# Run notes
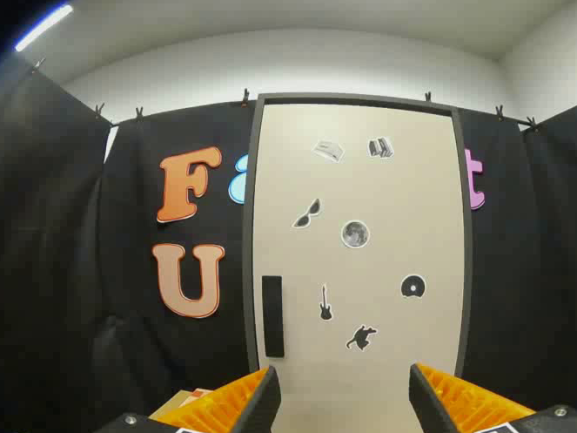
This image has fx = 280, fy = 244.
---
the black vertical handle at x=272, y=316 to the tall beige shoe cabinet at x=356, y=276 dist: 14.7 centimeters
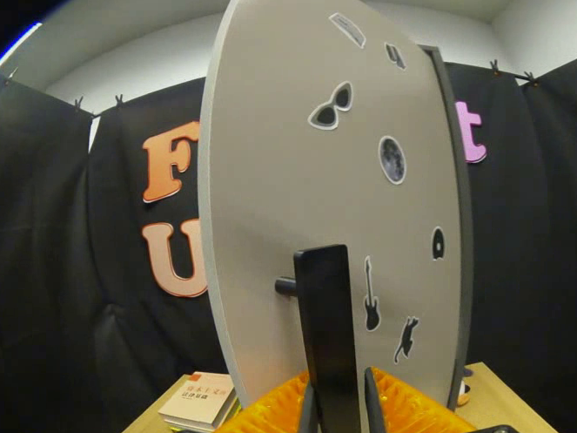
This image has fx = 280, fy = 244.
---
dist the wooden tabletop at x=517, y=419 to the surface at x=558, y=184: 94.1 centimeters
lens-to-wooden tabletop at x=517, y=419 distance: 34.3 centimeters
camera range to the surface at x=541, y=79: 69.8 centimeters
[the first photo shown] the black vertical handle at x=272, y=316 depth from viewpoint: 40.0 centimeters
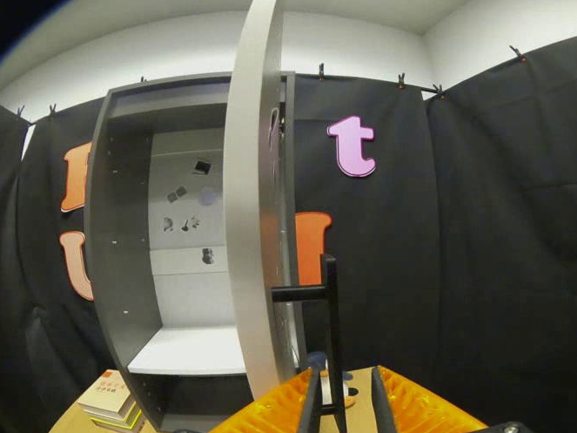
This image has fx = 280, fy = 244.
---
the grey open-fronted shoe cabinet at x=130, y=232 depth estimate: 58.1 centimeters
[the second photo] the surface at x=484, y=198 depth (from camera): 84.2 centimeters
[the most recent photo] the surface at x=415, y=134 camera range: 108.2 centimeters
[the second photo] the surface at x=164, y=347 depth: 93.0 centimeters
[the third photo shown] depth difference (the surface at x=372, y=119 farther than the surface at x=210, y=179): 34.1 centimeters
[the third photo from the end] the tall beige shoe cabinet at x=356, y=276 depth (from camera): 41.8 centimeters
